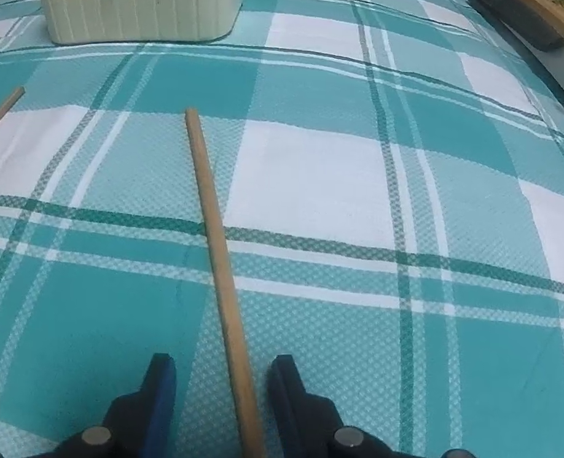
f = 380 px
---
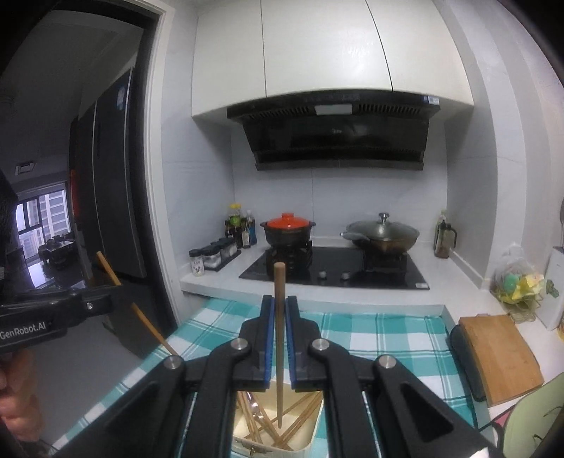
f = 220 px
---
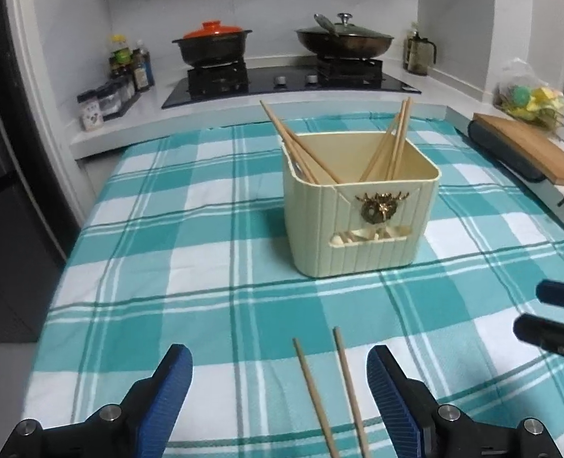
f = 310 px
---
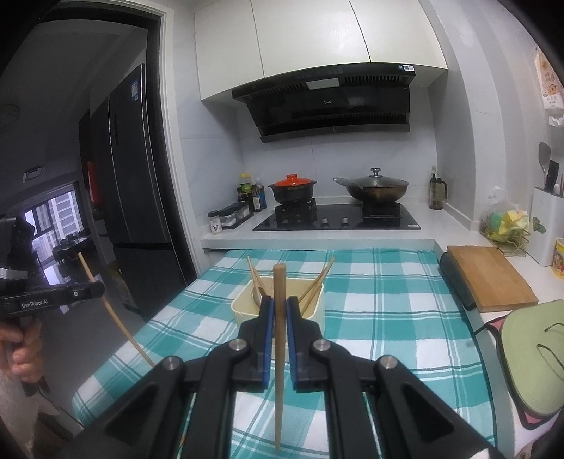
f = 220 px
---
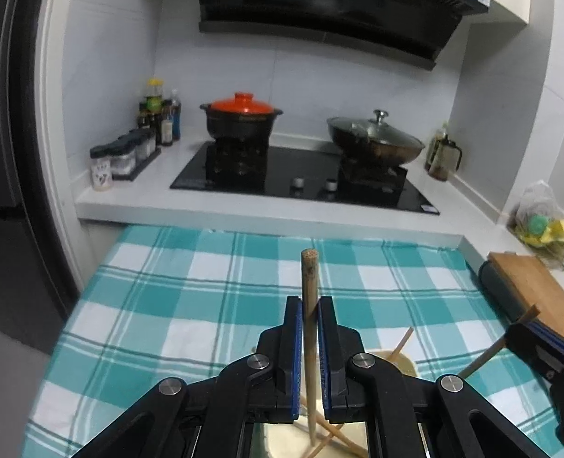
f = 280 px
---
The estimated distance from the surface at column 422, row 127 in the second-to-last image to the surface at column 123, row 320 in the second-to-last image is 287 centimetres.
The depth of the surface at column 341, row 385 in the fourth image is 6 centimetres.
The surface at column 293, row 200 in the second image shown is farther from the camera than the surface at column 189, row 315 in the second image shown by 30 centimetres.
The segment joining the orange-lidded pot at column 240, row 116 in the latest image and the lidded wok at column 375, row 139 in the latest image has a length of 37 centimetres.
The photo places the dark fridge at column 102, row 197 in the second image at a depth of 85 centimetres.
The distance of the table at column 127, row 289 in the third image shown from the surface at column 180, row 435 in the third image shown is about 20 centimetres.
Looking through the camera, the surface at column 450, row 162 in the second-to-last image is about 78 centimetres away.
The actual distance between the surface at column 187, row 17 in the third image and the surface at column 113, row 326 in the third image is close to 116 centimetres.
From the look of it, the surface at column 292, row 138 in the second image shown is 93 centimetres from the camera.
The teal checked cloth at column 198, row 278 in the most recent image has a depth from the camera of 51 centimetres.
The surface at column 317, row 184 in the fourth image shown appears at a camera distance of 129 centimetres.
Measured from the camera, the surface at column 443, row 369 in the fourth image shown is 26 centimetres away.
